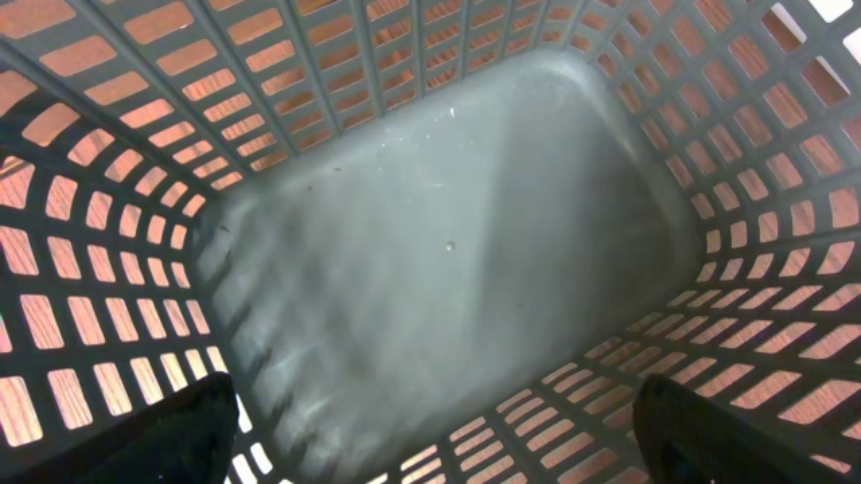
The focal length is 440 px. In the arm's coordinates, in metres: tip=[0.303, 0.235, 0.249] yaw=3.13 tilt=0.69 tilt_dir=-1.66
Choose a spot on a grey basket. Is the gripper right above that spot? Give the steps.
Grey basket: pixel (168, 96)
Going straight down, the gripper lands at: (411, 360)
Error right in the image ≈ -0.128 m
Error up in the image ≈ 0.133 m
Image right, in the arm's axes = (cos(yaw), sin(yaw)) = (cos(3.13), sin(3.13)) = (-1.000, 0.012)
Image up, in the arm's axes = (-sin(yaw), cos(yaw)) = (-0.012, -1.000)
Move = error right × image right + error up × image up = -0.128 × (-1.000, 0.012) + 0.133 × (-0.012, -1.000) = (0.126, -0.135) m
Target = tip + move = (0.303, 0.235) + (0.126, -0.135) = (0.429, 0.100) m
Distance to move = √(0.126² + (-0.135)²) = 0.185 m
Lined up (within 0.02 m)? 0.185 ≥ 0.02, so no
